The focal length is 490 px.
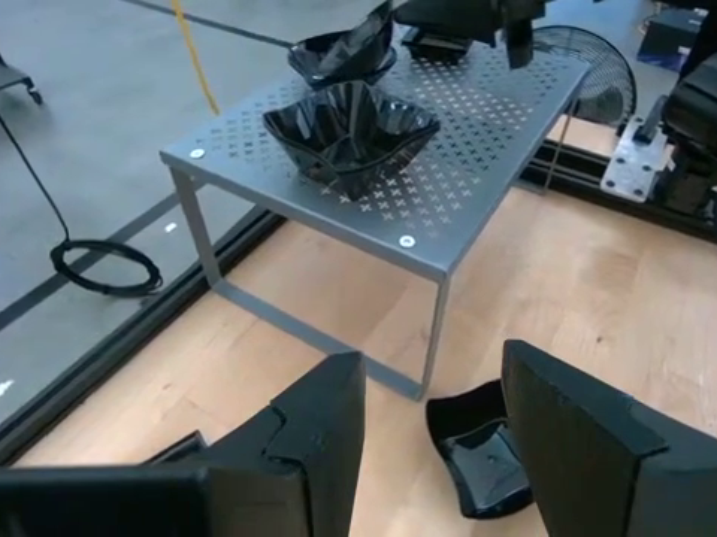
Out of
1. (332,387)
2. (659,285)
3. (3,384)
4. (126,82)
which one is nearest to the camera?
(332,387)

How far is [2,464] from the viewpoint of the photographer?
35.3 cm

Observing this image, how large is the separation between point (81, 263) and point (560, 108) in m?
1.668

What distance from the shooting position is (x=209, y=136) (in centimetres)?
36.6

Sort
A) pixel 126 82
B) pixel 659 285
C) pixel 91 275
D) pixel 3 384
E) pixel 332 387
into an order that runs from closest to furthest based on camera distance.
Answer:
pixel 332 387, pixel 659 285, pixel 3 384, pixel 91 275, pixel 126 82

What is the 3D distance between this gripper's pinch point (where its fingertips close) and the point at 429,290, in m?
0.355

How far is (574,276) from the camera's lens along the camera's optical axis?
46.8 centimetres

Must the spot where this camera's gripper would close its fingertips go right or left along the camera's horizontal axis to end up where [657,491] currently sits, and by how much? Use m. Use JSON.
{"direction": "right", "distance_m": 0.018}

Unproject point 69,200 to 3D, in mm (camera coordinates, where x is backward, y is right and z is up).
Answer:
(-1937, -1123, 264)

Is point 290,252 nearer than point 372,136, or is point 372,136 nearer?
point 372,136

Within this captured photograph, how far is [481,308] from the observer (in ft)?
1.457

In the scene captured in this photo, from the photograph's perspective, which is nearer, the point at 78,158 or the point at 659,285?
the point at 659,285

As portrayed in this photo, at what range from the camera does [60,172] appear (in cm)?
206.8

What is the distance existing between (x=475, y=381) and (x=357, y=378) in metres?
0.324

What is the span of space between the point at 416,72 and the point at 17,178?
2175mm

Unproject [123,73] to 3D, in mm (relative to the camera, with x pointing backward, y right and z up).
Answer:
(-2705, -1281, 1064)

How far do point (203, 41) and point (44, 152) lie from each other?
1.286 meters

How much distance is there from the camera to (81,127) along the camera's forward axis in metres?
2.315

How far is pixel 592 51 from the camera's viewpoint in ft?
5.073

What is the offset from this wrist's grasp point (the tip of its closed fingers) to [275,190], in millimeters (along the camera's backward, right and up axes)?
(-213, -70, 72)

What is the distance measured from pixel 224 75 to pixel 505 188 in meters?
2.680

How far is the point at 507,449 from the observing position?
0.347 meters

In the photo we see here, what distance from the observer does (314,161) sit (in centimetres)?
30.5

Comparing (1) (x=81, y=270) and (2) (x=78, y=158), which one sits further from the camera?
(2) (x=78, y=158)

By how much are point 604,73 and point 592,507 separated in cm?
181.0

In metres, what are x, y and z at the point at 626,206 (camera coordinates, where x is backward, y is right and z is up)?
(-0.522, 0.299, 0.069)

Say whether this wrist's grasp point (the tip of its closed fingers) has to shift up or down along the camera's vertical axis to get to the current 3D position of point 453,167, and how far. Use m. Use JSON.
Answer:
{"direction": "up", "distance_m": 0.090}
